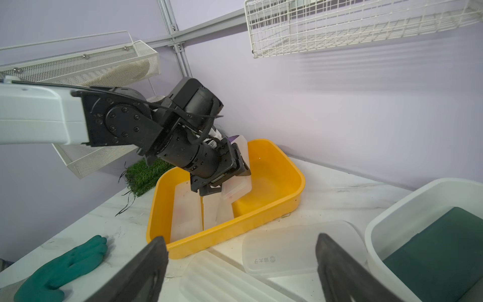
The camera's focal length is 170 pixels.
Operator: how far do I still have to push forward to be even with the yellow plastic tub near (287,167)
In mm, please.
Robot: 310 millimetres
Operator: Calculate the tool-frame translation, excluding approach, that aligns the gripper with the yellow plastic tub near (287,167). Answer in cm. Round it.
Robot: right 12 centimetres, down 15 centimetres
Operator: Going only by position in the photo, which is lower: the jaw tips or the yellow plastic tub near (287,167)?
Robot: the jaw tips
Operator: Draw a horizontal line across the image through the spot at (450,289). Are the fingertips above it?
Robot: yes
